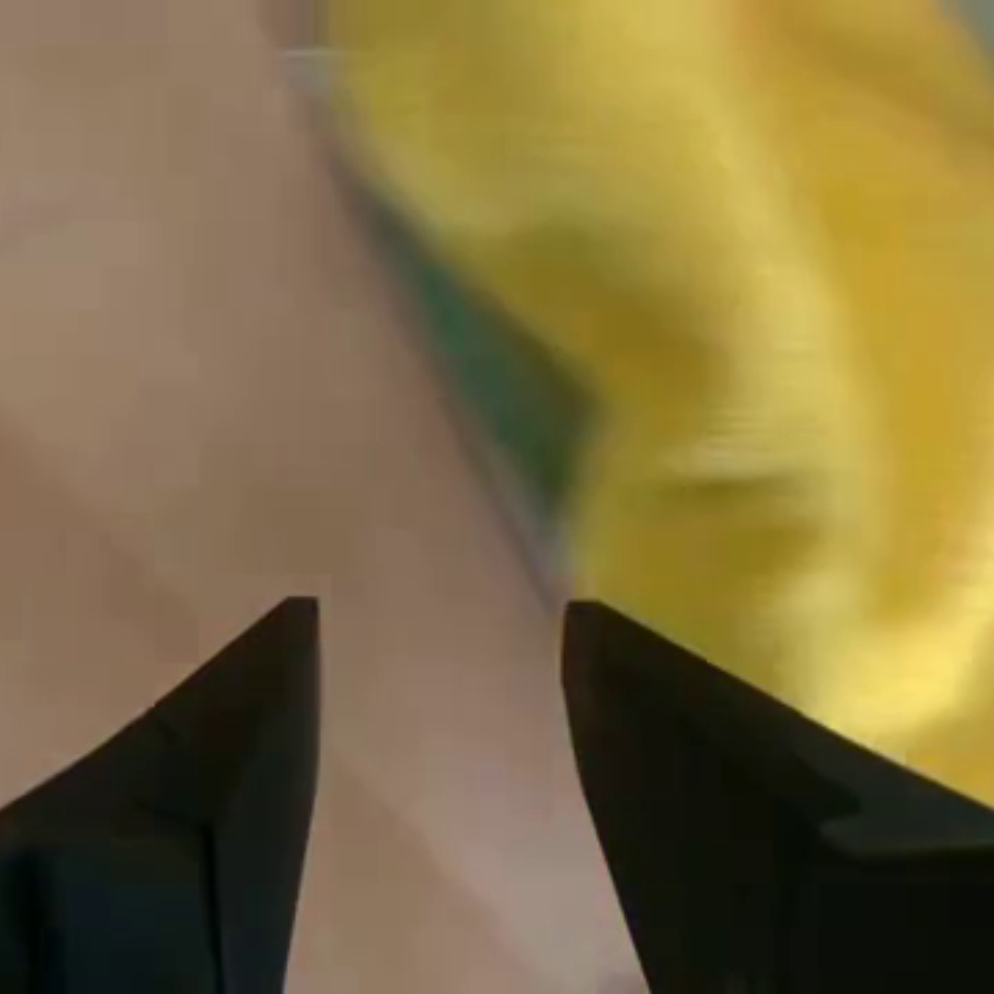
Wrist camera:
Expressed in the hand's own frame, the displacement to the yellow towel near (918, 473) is 8.4 centimetres right, 0.5 centimetres up and 5.1 centimetres forward.
